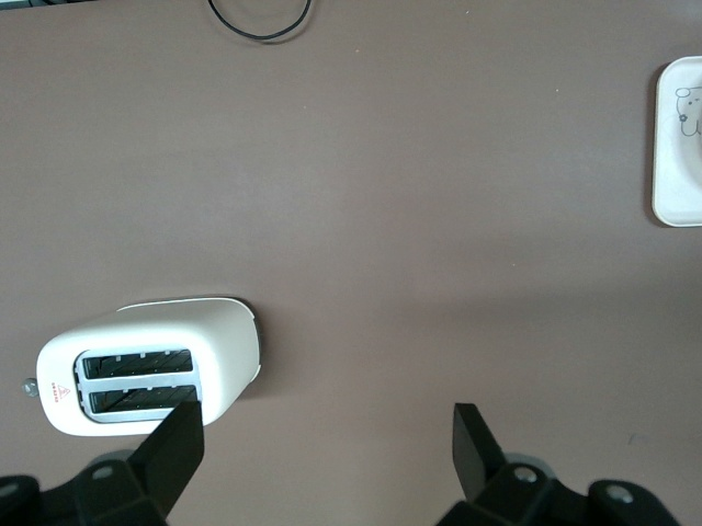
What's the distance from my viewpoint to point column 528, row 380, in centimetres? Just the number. 61.6
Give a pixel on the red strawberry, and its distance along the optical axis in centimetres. no red strawberry in view
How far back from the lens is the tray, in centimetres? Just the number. 56.8
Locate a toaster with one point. column 144, row 367
